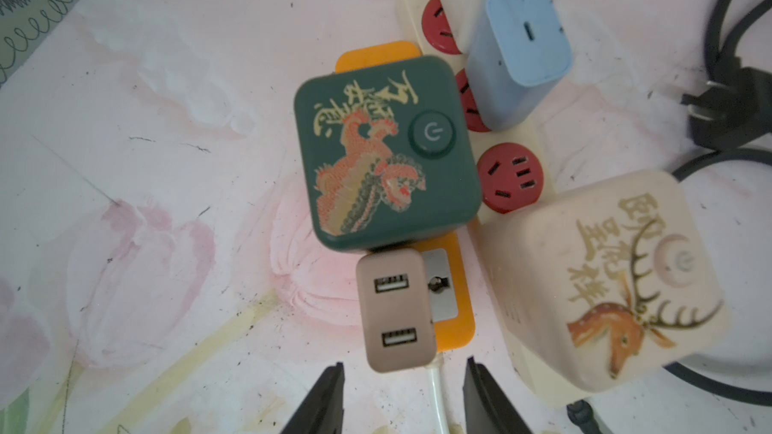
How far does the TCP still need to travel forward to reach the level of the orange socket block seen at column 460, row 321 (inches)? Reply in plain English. 1.8 inches more.
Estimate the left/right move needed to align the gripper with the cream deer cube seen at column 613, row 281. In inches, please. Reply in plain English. 2.5 inches to the right or so.
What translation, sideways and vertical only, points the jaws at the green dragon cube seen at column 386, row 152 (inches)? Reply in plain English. Correction is 0.2 inches to the left and 2.6 inches up.
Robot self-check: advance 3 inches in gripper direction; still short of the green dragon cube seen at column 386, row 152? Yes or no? No.
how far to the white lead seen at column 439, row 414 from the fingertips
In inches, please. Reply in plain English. That's about 3.8 inches.
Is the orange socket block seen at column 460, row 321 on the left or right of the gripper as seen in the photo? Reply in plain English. Right, as far as I can tell.
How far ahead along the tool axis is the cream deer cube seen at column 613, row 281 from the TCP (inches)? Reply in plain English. The cream deer cube seen at column 613, row 281 is 0.4 inches ahead.
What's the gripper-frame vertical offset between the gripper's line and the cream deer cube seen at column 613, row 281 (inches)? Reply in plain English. Shift 1.3 inches up to line up.
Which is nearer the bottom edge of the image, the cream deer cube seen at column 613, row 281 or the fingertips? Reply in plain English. The fingertips are nearer the bottom of the image than the cream deer cube seen at column 613, row 281.
